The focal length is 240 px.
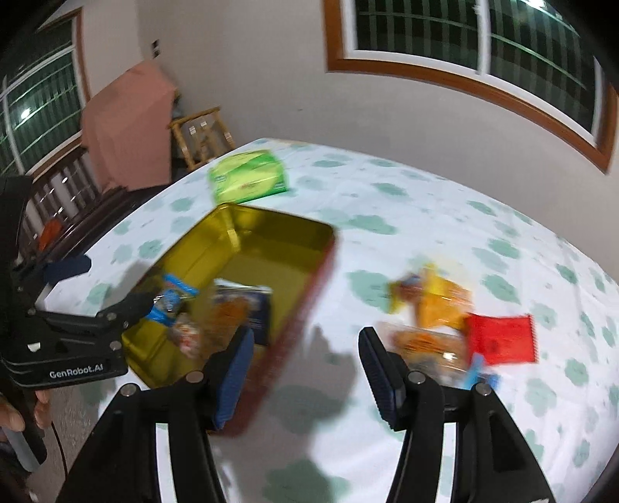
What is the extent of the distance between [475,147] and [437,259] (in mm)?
933

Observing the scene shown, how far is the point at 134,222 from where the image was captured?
40.5 cm

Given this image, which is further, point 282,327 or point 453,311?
point 453,311

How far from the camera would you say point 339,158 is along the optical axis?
1.678 ft

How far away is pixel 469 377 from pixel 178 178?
8.250 feet

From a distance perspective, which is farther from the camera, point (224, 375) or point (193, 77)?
point (193, 77)

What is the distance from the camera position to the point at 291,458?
14.7 centimetres

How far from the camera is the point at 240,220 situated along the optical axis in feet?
1.055

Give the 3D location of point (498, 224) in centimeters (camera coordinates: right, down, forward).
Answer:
(36.1, -8.0, 33.0)

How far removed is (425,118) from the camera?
0.832 meters

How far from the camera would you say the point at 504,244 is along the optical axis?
0.293 metres

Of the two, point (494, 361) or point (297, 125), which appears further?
point (297, 125)

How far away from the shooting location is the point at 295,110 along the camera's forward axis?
117.4 cm

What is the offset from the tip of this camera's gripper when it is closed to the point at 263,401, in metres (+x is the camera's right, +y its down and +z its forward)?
(-0.037, 0.081, 0.054)

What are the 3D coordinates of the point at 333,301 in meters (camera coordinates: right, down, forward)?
(0.031, 0.036, 0.252)

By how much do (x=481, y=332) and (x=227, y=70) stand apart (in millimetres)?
1884

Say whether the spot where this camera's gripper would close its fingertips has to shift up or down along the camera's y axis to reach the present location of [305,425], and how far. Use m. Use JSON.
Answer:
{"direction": "down", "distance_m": 0.096}

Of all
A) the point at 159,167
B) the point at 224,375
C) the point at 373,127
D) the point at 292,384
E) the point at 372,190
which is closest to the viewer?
the point at 224,375

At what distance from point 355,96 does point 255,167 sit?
952 millimetres

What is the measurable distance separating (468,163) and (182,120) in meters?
1.708

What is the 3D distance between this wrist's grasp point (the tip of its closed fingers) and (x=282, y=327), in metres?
0.053

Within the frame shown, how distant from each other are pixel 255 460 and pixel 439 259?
1.018ft

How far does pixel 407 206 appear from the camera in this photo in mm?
367

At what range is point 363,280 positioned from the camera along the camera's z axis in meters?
0.268

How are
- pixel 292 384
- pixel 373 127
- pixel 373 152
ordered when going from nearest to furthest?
1. pixel 292 384
2. pixel 373 127
3. pixel 373 152

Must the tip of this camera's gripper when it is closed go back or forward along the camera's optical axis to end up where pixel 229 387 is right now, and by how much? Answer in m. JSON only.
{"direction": "back", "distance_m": 0.056}

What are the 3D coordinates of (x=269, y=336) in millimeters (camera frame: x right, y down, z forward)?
(-34, 67, 224)
